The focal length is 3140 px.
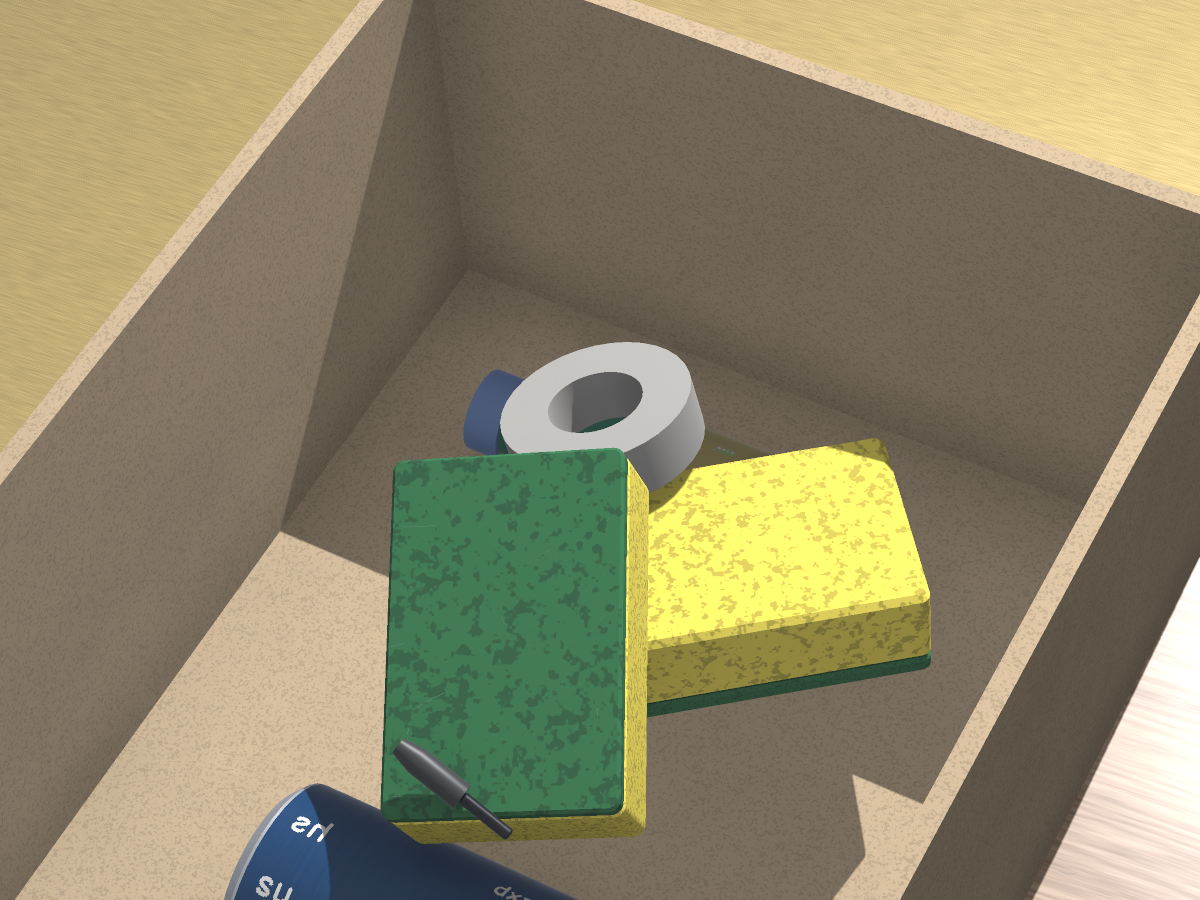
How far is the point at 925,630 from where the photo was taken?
0.987 m

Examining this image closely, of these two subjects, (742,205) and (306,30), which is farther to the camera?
(306,30)

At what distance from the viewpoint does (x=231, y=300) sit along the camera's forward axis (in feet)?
3.324

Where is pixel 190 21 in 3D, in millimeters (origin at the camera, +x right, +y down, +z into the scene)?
(-302, -316, 2312)

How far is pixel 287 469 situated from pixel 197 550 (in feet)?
0.185

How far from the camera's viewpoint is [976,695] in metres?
1.057

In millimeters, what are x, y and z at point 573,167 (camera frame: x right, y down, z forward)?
(-9, -99, 1101)

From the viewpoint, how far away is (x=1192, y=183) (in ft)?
7.111

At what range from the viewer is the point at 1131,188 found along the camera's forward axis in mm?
968

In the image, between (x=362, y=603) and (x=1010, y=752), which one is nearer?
(x=1010, y=752)

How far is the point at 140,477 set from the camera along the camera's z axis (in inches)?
39.38

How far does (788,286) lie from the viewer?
1.091 m

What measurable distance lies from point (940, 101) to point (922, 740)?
4.052 feet

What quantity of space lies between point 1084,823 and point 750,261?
22.5 centimetres

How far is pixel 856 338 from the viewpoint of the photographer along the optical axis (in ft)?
3.591

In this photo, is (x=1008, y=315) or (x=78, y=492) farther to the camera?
(x=1008, y=315)

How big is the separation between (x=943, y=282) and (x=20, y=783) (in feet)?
1.128
